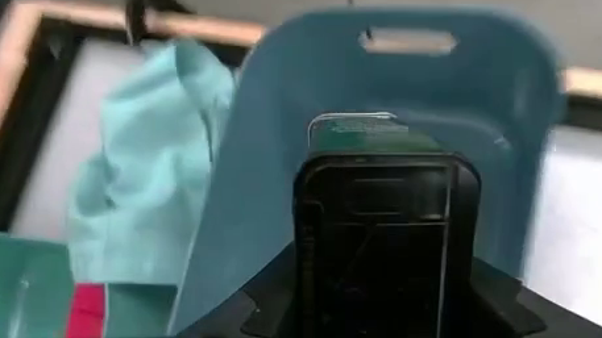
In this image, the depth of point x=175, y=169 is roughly 0.374 m.
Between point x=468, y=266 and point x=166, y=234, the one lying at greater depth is point x=166, y=234.
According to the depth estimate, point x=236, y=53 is 0.423 m from the camera.
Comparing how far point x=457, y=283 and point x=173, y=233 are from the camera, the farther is point x=173, y=233.
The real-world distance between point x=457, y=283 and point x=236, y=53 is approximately 0.384 m.
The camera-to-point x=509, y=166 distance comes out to 0.287 m.
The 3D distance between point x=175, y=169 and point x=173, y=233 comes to 0.071 m.
